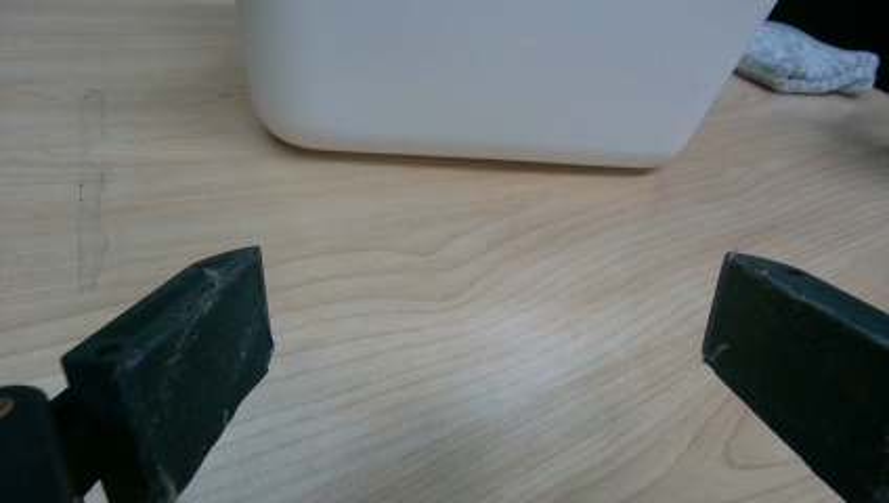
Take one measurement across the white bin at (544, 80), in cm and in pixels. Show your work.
Physical size: about 22.5 cm
Opposite edges: (250, 83), (722, 83)
Size in pixels = 722 - 250 = 472 px
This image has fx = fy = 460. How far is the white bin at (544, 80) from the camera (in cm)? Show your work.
Distance from the camera = focal length * physical size / size in pixels = 460 * 22.5 / 472 = 21.9 cm
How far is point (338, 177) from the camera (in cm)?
22.1
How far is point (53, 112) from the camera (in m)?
0.223
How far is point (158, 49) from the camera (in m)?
0.290
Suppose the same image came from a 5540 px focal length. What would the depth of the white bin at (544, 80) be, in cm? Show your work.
Distance from the camera = focal length * physical size / size in pixels = 5540 * 22.5 / 472 = 264.1 cm
